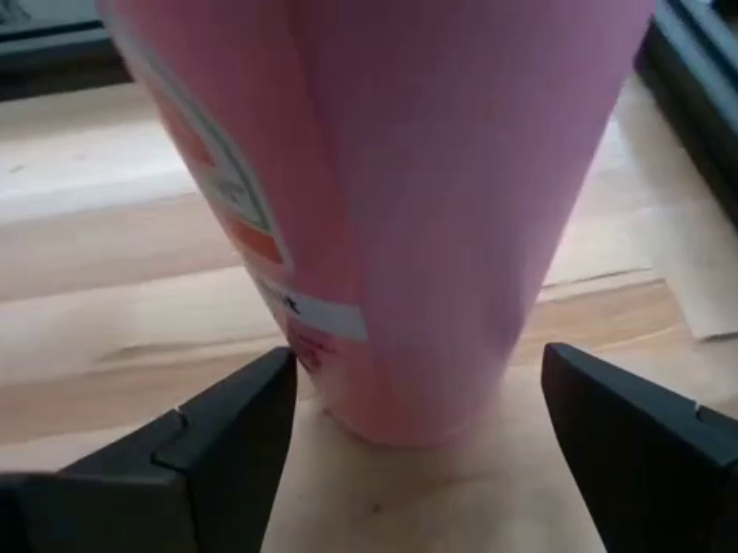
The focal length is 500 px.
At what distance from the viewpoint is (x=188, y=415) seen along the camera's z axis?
2.84 inches

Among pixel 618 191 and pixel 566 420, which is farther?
pixel 618 191

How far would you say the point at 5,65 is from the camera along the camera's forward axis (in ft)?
0.650

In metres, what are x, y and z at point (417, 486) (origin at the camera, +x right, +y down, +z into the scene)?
(0.012, 0.049, 0.117)

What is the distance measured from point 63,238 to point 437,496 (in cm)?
14.4

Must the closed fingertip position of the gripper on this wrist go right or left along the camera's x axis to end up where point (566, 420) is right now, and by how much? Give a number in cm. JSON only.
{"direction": "right", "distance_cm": 2.4}

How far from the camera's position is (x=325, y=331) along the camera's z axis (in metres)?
0.077

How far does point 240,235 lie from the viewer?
65 millimetres

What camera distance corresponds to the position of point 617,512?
0.259 feet

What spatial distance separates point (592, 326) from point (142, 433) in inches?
4.46

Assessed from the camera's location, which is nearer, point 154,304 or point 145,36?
point 145,36

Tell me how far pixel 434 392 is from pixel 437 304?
0.031 metres

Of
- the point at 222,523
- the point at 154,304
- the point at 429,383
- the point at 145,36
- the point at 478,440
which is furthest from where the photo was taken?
the point at 154,304

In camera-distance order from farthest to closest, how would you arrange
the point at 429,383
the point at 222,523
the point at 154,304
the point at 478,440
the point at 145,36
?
the point at 154,304 > the point at 478,440 > the point at 429,383 > the point at 222,523 > the point at 145,36

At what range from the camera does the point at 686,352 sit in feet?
0.419

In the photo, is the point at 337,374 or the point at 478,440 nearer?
the point at 337,374

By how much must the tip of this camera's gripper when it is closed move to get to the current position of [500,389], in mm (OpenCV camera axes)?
(20, 10, 18)

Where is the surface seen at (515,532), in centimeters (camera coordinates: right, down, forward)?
(3.3, 5.8, 11.1)

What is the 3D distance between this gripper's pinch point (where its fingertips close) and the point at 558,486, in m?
0.044

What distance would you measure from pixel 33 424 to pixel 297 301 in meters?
0.107

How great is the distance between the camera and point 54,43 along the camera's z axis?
0.197 meters

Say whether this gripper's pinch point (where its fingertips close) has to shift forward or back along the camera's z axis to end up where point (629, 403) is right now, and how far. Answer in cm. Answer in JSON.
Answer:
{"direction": "back", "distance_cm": 3.4}

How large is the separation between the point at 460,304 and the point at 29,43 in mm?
216

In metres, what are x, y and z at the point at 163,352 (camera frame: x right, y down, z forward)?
(-0.058, 0.021, 0.142)

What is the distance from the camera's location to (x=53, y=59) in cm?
19.9

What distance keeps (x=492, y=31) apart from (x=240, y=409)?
0.197 ft

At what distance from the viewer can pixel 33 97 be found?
8.12 inches
